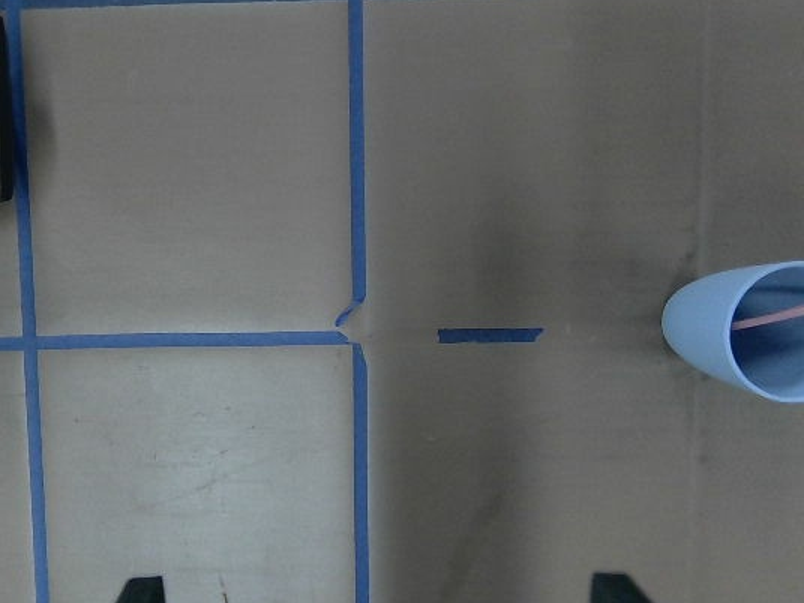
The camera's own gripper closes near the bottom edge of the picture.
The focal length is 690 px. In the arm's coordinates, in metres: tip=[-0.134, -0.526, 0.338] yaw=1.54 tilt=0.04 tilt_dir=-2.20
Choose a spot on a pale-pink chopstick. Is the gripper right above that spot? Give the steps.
Pale-pink chopstick: pixel (771, 318)
Spot straight below the gripper: (363, 374)
Error right in the picture ≈ 0.263 m
Error up in the picture ≈ 0.041 m
Picture right, in the arm's axes = (cos(yaw), sin(yaw)) = (cos(1.54), sin(1.54)) = (0.031, 1.000)
Picture up, in the arm's axes = (-sin(yaw), cos(yaw)) = (-1.000, 0.031)
Move = error right × picture right + error up × picture up = 0.263 × (0.031, 1.000) + 0.041 × (-1.000, 0.031) = (-0.033, 0.264) m
New position = tip + move = (-0.134, -0.526) + (-0.033, 0.264) = (-0.167, -0.262) m
Distance to move = √((-0.033)² + 0.264²) = 0.266 m
Lined up (within 0.02 m)? 0.266 ≥ 0.02, so no
